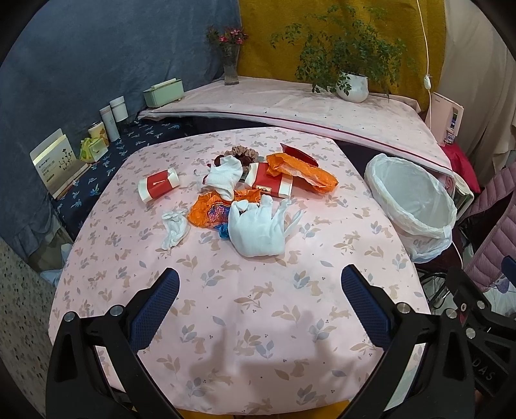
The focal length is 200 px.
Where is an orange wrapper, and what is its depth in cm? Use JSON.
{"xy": [323, 180], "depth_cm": 33.2}
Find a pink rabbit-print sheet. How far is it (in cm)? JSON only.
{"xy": [255, 335], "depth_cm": 20.2}
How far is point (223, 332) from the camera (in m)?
0.205
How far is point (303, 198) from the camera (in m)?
0.360
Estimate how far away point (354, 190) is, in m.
0.365
